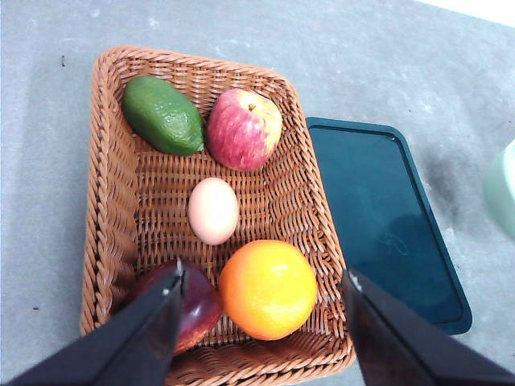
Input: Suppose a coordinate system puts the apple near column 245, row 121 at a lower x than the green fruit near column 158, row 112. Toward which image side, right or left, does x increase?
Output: left
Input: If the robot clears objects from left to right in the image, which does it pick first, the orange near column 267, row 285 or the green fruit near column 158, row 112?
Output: the green fruit
